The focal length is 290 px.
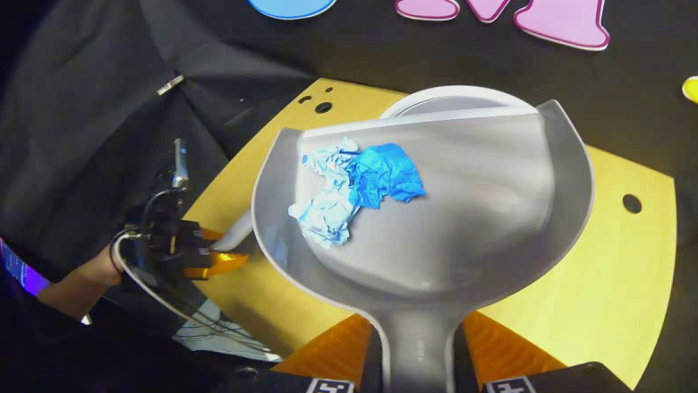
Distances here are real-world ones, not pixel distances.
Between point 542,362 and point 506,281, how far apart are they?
56mm

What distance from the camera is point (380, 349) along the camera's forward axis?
0.097m

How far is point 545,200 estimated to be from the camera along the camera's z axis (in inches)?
5.26

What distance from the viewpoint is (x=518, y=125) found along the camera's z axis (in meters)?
0.149

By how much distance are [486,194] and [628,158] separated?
568 mm

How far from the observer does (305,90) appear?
861 mm

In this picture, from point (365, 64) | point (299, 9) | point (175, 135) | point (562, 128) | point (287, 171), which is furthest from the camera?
point (175, 135)

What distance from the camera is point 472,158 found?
15.9 cm

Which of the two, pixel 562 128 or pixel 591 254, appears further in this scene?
pixel 591 254

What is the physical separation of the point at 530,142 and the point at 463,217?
0.068m

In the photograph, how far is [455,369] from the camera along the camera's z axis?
0.251 ft

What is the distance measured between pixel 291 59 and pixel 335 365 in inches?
34.66

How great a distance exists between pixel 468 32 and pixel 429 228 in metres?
0.428

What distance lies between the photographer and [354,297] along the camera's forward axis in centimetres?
13.5

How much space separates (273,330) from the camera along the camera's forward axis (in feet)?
1.511

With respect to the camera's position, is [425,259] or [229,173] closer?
[425,259]

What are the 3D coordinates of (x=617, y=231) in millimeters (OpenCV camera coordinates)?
(466, 81, 336)

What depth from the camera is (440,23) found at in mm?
388

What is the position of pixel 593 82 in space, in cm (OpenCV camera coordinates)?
(39.8, -22.0, 31.1)

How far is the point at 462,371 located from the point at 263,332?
49.0cm

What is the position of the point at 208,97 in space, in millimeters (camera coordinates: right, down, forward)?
(-535, -389, 896)

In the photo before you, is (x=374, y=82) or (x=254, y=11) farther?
(x=374, y=82)

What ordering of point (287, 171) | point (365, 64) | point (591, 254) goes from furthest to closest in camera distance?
point (365, 64) > point (591, 254) > point (287, 171)
